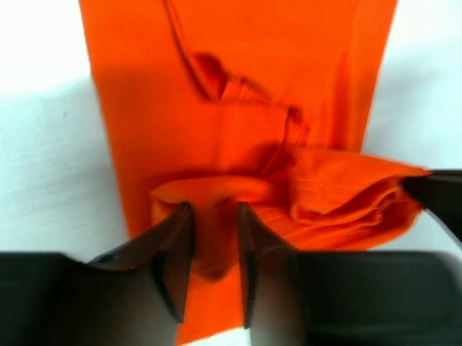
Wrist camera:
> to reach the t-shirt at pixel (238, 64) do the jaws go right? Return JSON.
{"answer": true}
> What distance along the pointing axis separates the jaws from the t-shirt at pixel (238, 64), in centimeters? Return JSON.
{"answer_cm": 8.1}
